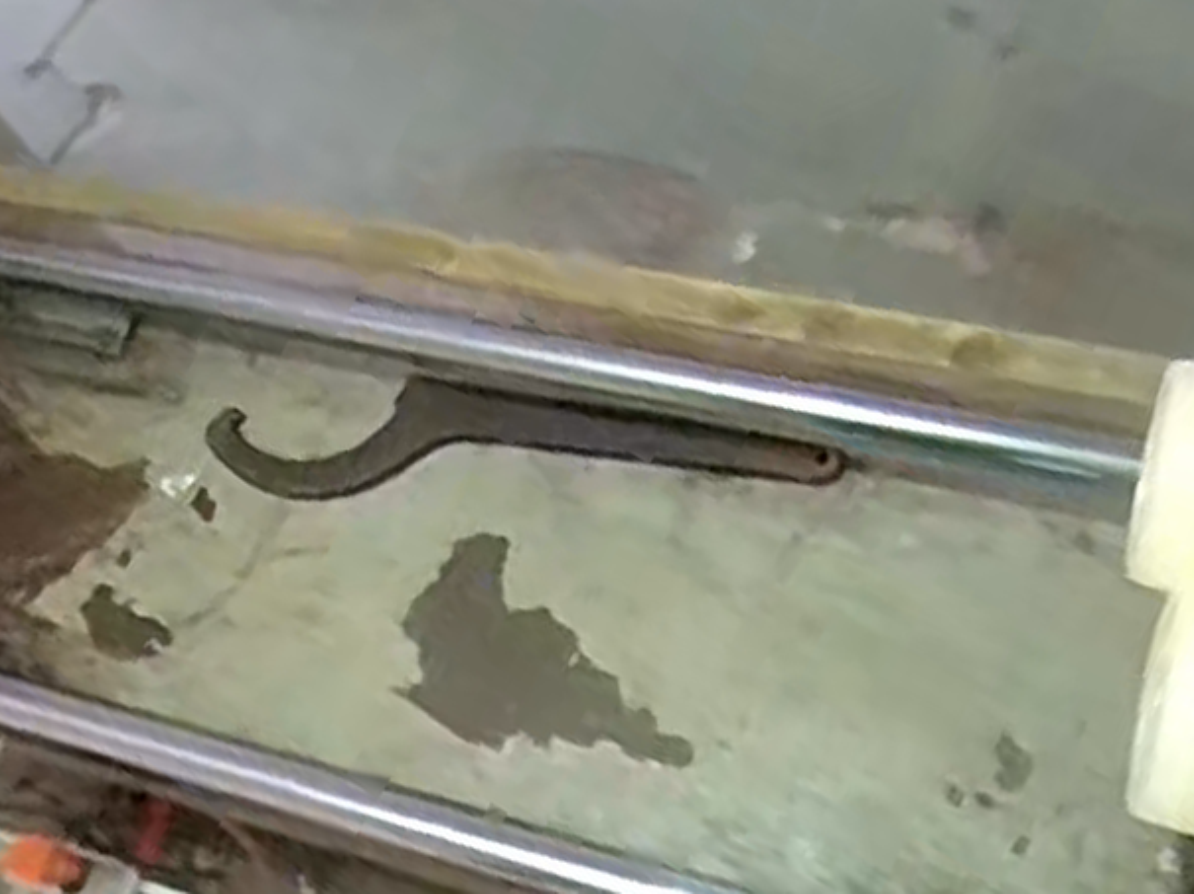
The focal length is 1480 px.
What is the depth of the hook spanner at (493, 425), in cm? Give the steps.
Endpoints: (224, 465), (830, 449)
Actual span ≈ 30.9 cm
Span in pixels = √((830 - 224)² + (465 - 449)²) = 606 px
Depth = focal length × actual span / span in pixels = 1480 × 30.9 / 606 = 75.5 cm
